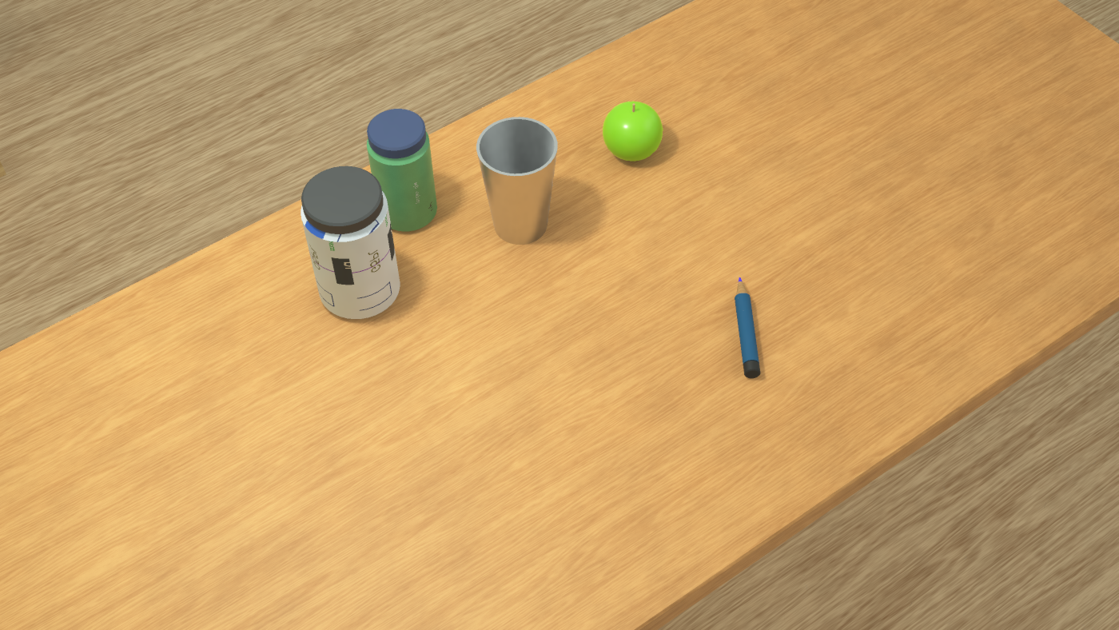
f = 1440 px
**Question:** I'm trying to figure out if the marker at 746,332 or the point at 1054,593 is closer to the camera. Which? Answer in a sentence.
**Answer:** Pretty sure it's the marker at 746,332.

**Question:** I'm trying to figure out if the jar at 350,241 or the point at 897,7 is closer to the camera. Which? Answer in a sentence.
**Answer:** Pretty sure it's the jar at 350,241.

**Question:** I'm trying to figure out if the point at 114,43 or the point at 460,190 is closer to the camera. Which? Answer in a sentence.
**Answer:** Pretty sure it's the point at 460,190.

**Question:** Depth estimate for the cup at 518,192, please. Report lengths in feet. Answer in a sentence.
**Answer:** The depth is 4.5 feet.

